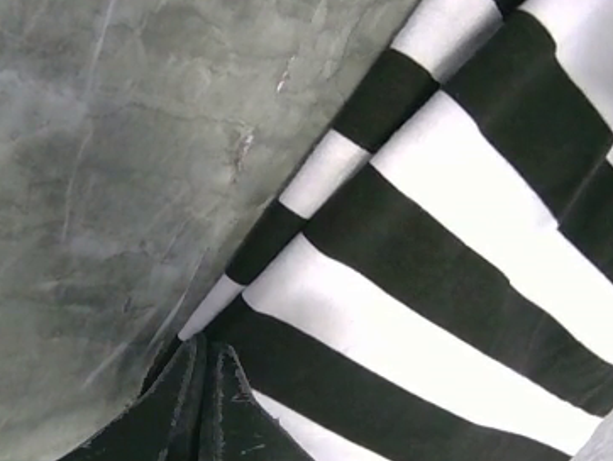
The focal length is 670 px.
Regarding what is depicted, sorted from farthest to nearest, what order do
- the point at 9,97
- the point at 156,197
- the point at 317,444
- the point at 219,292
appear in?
1. the point at 317,444
2. the point at 219,292
3. the point at 156,197
4. the point at 9,97

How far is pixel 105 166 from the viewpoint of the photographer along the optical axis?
0.381 feet

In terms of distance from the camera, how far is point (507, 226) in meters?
0.166

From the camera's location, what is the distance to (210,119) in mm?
124

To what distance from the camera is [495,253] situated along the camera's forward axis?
168mm

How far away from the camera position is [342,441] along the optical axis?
17.4 centimetres

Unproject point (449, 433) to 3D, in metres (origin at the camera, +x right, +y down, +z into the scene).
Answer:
(0.042, 0.059, 0.195)

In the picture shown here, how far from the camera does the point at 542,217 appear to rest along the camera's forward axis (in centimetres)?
17.1

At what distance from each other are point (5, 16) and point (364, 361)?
11.1 cm

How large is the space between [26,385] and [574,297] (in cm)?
15.2

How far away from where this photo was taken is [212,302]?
147 millimetres

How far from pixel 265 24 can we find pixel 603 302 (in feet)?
0.470

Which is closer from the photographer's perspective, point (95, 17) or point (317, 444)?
point (95, 17)

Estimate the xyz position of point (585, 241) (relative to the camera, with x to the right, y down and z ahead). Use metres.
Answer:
(0.076, 0.003, 0.189)

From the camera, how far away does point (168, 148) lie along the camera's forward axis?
122 mm

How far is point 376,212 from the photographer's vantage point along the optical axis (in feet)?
0.477

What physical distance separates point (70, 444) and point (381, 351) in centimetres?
7.8

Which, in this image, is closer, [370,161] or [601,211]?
[370,161]

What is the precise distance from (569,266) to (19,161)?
0.484 feet

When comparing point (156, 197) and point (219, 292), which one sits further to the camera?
point (219, 292)

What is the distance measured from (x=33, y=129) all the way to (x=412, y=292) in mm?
94

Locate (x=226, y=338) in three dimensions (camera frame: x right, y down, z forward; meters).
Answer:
(-0.018, 0.024, 0.148)

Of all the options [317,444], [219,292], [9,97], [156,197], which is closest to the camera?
[9,97]
